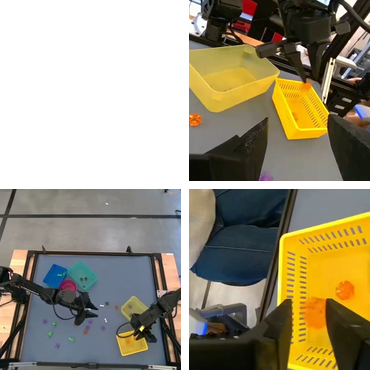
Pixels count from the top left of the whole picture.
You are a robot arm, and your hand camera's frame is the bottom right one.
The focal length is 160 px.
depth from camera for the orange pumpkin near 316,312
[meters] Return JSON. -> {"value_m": 0.218}
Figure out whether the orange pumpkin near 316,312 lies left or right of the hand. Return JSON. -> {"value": "right"}
